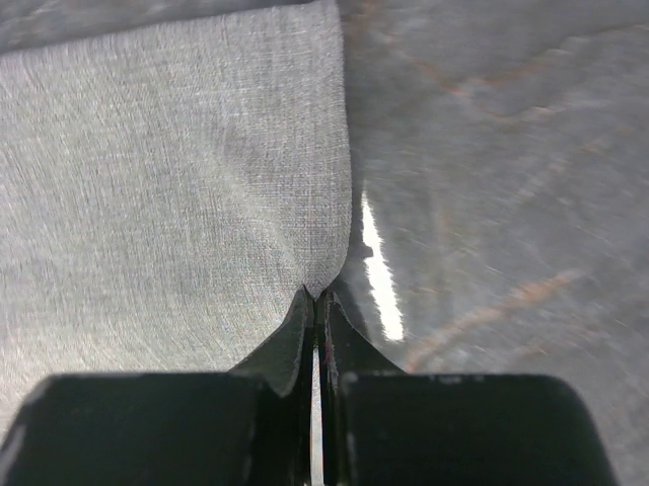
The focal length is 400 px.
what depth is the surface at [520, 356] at 8.1 in.
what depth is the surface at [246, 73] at 6.2 in.
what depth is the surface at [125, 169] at 6.6 in.
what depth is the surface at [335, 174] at 6.5 in.
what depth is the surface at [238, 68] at 6.2 in.
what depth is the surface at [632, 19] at 6.1 in.
